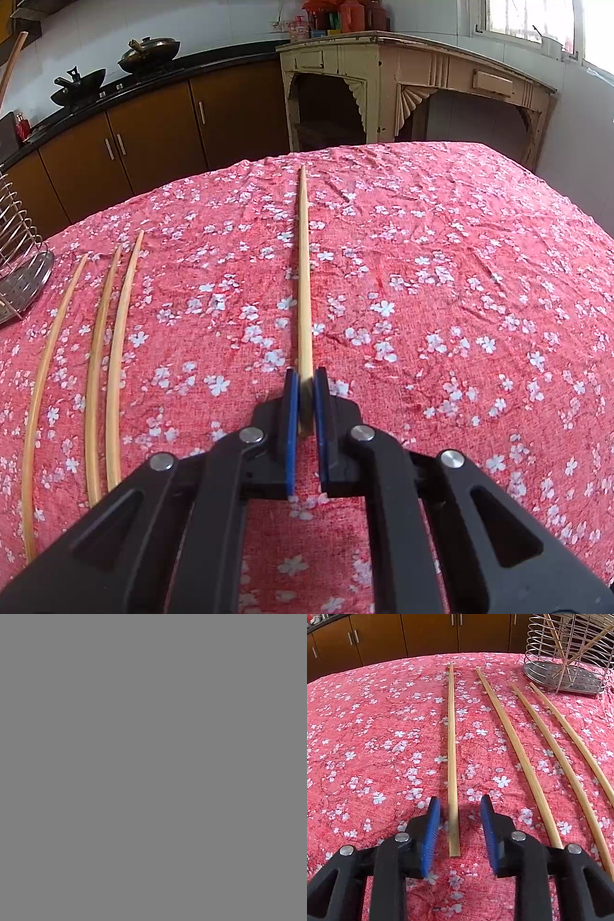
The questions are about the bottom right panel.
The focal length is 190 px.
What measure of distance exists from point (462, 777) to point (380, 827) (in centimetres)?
7.1

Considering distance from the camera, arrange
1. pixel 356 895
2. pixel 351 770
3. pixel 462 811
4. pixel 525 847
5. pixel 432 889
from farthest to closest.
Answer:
pixel 351 770, pixel 462 811, pixel 432 889, pixel 525 847, pixel 356 895

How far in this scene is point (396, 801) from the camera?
0.431ft

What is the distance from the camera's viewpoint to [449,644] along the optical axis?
3.563 ft

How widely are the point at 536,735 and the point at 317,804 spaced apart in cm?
21.0

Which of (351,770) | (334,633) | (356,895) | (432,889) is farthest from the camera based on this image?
(334,633)

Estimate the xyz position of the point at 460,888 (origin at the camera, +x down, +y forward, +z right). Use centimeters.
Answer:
(7.4, 9.6, 0.0)

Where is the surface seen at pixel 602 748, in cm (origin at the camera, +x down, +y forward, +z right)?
(-1.7, 15.3, 14.8)

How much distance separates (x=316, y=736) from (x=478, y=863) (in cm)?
22.2

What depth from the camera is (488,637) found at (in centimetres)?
104.8

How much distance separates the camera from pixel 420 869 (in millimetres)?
64

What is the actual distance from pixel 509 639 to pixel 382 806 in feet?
4.516

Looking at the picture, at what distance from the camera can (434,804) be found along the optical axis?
112 millimetres

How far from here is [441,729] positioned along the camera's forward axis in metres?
0.173

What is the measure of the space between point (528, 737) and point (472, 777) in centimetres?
6.7

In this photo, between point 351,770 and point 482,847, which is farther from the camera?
point 351,770

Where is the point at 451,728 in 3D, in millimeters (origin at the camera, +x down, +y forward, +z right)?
(-36, 169, -8)

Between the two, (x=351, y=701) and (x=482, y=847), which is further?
(x=351, y=701)

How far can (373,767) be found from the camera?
15.0cm

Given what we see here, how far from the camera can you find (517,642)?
1.080m

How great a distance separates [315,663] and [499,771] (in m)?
1.690

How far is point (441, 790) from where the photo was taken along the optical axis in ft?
0.447

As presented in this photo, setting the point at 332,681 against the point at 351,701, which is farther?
the point at 332,681
